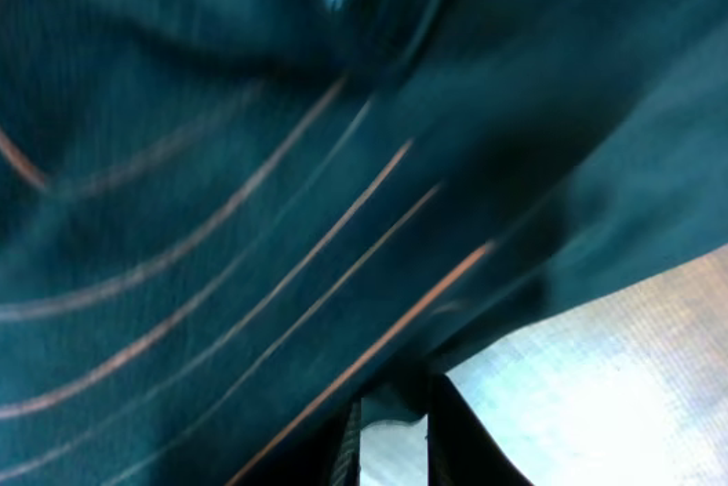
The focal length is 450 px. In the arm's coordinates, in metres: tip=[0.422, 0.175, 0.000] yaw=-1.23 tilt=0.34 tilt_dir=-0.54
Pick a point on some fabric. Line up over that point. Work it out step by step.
Fabric: pixel (257, 236)
Going straight down, the gripper lands at: (382, 373)
Error right in the image ≈ -0.026 m
Error up in the image ≈ 0.032 m
Image right, in the arm's axes = (cos(yaw), sin(yaw)) = (cos(-1.23), sin(-1.23)) = (0.334, -0.942)
Image up, in the arm's axes = (-sin(yaw), cos(yaw)) = (0.942, 0.334)
Move = error right × image right + error up × image up = -0.026 × (0.334, -0.942) + 0.032 × (0.942, 0.334) = (0.021, 0.035) m
Target = tip + move = (0.422, 0.175) + (0.021, 0.035) = (0.443, 0.210) m
Length of the move = √(0.021² + 0.035²) = 0.041 m
Lined up to begin with (within 0.02 m)? 0.041 ≥ 0.02, so no
